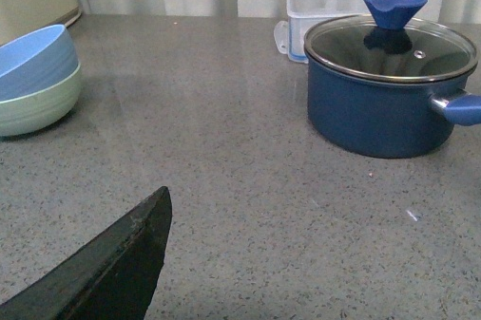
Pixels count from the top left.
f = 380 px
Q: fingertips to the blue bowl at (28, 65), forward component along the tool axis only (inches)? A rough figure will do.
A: 10 in
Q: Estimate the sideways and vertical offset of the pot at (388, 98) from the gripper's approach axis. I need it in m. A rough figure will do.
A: right by 0.08 m; down by 0.08 m
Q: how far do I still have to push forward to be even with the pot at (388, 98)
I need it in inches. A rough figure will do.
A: 8 in
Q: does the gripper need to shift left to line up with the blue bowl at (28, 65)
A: yep
